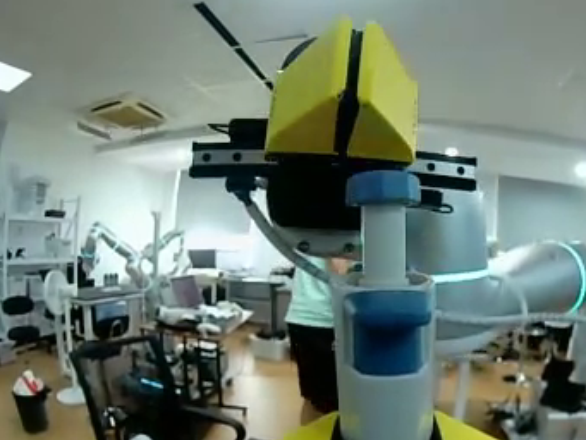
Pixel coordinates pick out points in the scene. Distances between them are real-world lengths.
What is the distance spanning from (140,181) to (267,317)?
10.207 feet

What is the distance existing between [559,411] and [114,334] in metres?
2.760

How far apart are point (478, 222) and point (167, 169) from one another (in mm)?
6456

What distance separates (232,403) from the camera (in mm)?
2535

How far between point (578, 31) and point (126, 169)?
5875 mm

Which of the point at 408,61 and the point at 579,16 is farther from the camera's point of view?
the point at 408,61

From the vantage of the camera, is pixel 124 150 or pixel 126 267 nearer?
pixel 126 267

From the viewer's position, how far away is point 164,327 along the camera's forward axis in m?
1.851

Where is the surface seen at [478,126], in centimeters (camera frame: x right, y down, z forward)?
(187.2, -105.4, 339.9)

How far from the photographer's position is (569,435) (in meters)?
1.368

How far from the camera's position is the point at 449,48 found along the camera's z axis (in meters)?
2.199

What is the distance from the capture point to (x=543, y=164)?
12.640ft

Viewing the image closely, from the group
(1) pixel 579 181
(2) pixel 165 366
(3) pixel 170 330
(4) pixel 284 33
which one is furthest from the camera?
(1) pixel 579 181

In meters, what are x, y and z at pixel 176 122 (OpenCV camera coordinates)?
(-1.450, -1.189, 4.178)

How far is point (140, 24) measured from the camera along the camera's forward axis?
2.127 m

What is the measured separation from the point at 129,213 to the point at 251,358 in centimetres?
330.0

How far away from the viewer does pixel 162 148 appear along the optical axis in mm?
4817

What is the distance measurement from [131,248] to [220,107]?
182.3 centimetres

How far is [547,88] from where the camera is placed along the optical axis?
91.46 inches

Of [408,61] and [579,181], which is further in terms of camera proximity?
[579,181]

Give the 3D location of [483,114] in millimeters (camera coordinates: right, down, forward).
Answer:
(1806, -1121, 3167)

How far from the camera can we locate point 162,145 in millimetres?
4612

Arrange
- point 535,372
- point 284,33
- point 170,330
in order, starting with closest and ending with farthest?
point 170,330
point 284,33
point 535,372
